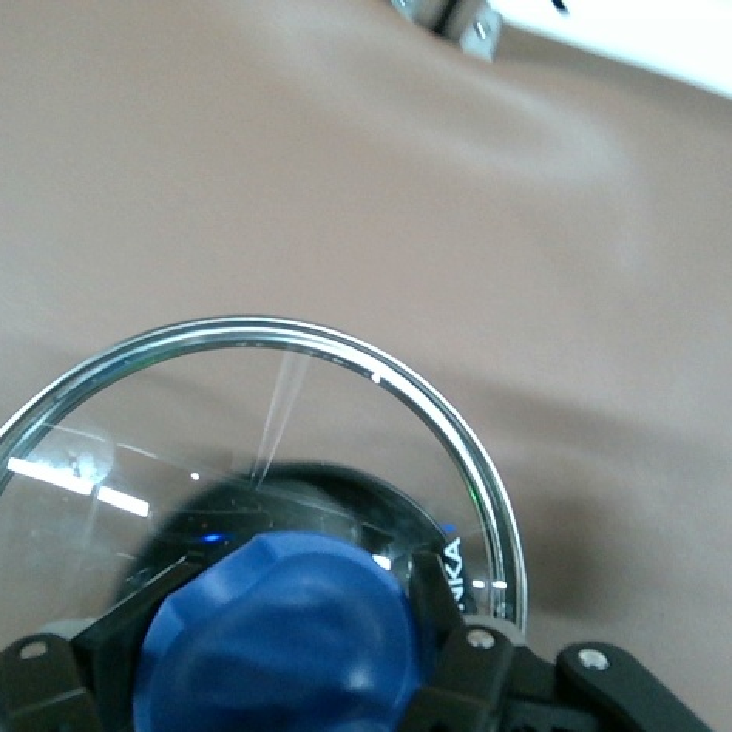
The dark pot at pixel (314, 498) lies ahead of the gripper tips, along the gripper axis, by 59 mm.
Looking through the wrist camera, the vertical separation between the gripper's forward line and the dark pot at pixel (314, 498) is 12 mm up.
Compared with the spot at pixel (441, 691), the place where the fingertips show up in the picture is higher.
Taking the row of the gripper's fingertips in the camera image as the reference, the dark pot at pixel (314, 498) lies above it.
